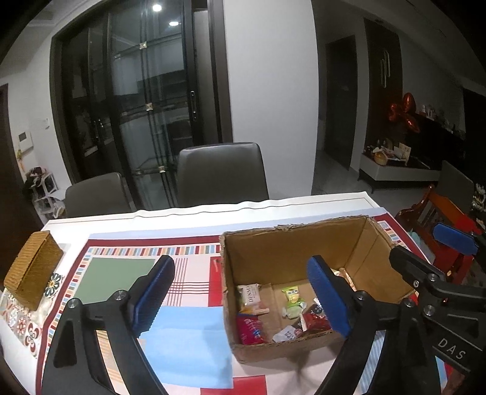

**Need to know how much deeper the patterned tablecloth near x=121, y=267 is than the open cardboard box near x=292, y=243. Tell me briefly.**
Looks like 11.5 centimeters.

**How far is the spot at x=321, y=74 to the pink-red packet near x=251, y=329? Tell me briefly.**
Straight line: 359.0 centimeters.

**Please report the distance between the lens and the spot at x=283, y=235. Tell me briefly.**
24.5 centimeters from the camera.

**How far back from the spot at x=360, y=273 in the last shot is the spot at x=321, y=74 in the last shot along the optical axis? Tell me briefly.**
About 216.7 centimeters.

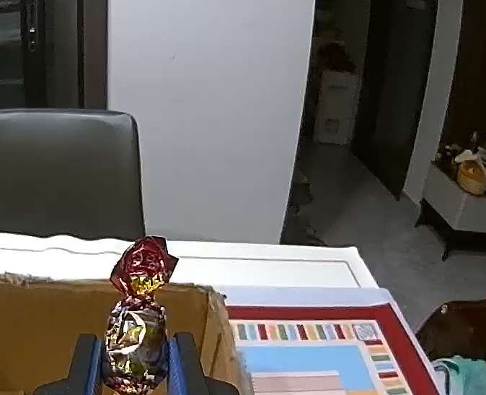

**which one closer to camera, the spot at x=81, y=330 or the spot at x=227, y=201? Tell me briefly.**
Pretty sure it's the spot at x=81, y=330.

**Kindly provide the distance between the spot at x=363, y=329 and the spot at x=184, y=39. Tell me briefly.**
About 95.3 centimeters apart.

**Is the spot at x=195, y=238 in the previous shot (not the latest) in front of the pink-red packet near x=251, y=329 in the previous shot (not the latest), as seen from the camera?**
No.

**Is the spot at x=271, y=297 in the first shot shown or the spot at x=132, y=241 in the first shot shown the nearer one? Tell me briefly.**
Should be the spot at x=271, y=297 in the first shot shown.

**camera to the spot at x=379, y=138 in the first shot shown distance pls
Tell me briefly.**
It's roughly 183.5 centimeters from the lens.

